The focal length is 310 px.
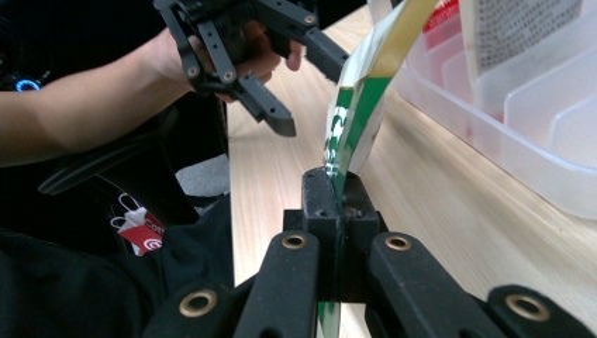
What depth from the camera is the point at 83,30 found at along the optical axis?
0.945 meters

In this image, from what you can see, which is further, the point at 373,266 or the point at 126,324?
the point at 126,324

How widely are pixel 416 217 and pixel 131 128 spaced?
0.365 meters

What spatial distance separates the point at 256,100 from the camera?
0.172 meters

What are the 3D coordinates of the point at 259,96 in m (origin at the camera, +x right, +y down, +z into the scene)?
(-0.022, -0.041, 0.173)

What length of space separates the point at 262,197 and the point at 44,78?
113.6 centimetres

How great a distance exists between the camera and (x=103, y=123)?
378mm

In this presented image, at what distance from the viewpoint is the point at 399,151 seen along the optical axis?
0.828ft

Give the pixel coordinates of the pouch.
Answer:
(352, 120)

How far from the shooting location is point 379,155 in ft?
0.852

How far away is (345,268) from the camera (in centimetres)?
7.9

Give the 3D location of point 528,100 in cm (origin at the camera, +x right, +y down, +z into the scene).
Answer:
(12.3, -3.6, 16.2)

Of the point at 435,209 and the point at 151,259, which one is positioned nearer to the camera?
the point at 435,209

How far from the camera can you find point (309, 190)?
0.092 m

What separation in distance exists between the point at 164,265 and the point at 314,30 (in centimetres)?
30.3

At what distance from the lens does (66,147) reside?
0.403 m

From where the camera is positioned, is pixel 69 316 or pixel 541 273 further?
pixel 69 316

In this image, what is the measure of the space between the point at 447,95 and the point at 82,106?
1.287 ft
